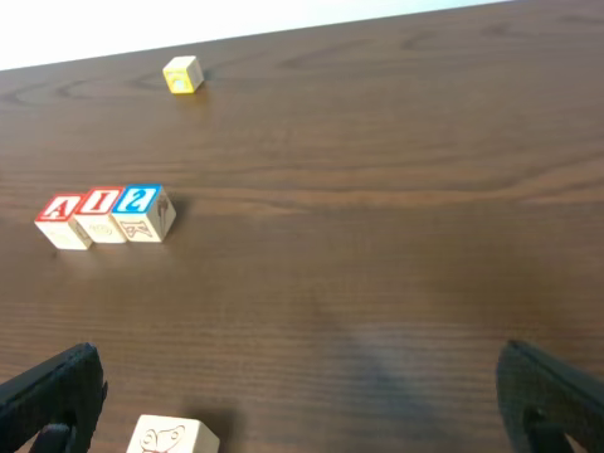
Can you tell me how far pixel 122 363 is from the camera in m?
0.23

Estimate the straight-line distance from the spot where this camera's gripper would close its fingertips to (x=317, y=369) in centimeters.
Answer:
12.3

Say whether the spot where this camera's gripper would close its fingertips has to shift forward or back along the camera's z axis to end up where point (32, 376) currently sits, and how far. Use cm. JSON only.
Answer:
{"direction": "back", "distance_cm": 1.9}

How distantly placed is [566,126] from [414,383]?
9.45 inches

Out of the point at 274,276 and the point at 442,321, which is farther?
the point at 274,276

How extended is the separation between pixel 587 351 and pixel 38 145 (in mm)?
502

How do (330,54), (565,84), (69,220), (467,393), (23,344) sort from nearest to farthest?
(467,393) < (23,344) < (69,220) < (565,84) < (330,54)

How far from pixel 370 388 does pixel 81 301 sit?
19.5cm

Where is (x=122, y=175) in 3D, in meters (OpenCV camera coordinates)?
(-0.161, -0.046, 0.363)

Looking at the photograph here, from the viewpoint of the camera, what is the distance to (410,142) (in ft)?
1.08

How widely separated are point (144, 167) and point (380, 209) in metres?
0.22

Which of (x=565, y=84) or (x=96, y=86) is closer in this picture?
(x=565, y=84)

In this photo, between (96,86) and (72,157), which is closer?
(72,157)

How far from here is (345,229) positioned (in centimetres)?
27.5

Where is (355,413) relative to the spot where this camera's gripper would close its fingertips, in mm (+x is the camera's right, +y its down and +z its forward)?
(27, 54, 99)

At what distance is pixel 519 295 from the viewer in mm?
222

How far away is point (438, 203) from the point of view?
278 mm

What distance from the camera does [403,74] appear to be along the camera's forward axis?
1.334 ft

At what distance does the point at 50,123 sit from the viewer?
1.515ft

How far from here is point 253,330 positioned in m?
0.23

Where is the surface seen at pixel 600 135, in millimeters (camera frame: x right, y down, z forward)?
(218, -67, 300)

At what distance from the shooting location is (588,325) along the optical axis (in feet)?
0.67

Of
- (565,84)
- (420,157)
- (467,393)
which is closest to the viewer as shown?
(467,393)

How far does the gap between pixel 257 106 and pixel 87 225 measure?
0.20 m

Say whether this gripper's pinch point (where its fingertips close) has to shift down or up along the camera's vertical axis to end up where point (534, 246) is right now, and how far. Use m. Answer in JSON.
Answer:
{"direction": "up", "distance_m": 0.023}

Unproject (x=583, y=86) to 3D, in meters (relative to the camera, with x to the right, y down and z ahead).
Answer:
(0.237, -0.118, 0.345)

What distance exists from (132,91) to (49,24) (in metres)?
0.26
